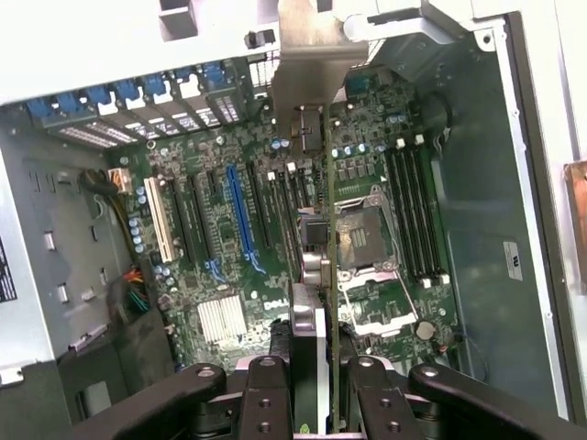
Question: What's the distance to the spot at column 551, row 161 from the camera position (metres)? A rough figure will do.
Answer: 0.23

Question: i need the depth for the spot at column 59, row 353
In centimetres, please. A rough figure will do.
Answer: 24

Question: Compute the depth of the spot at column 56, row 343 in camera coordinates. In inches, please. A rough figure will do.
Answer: 9

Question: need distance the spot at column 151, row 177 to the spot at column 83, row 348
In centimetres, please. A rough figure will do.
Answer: 18

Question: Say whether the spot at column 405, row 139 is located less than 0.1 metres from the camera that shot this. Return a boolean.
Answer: false

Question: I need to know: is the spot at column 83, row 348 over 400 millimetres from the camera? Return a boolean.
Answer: false

